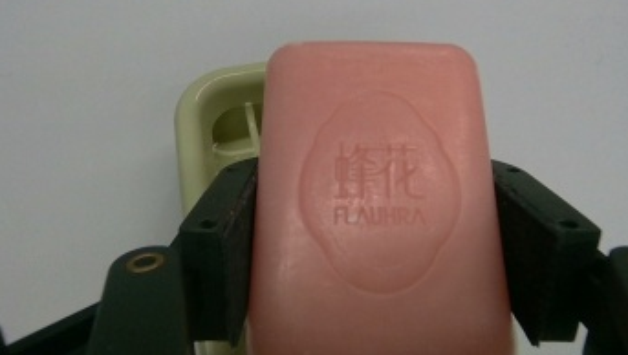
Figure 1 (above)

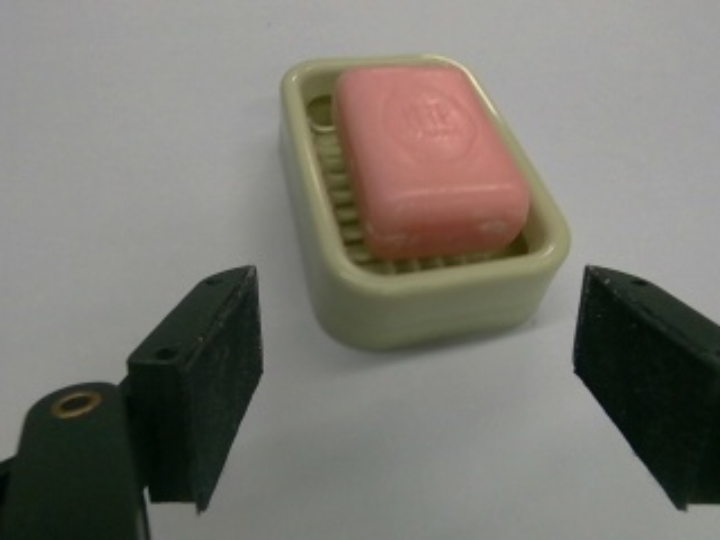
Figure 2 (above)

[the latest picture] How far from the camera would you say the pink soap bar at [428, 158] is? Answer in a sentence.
The pink soap bar at [428, 158] sits 156 mm from the camera.

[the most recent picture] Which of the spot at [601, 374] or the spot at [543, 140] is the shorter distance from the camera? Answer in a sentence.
Out of the spot at [601, 374] and the spot at [543, 140], closest to the camera is the spot at [601, 374].

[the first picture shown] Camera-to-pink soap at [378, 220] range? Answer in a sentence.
Relative to the camera, the pink soap at [378, 220] sits at a depth of 78 mm.

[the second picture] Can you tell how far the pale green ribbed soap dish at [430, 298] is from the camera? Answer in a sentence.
Measured from the camera, the pale green ribbed soap dish at [430, 298] is 149 mm away.

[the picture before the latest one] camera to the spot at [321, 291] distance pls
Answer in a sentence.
The spot at [321, 291] appears at a camera distance of 75 mm.

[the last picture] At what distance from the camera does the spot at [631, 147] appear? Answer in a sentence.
The camera sees the spot at [631, 147] at a depth of 243 mm.

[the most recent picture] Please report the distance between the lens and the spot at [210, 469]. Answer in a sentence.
The z-distance from the camera to the spot at [210, 469] is 77 mm.

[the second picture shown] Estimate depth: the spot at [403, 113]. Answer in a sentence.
The depth of the spot at [403, 113] is 168 mm.

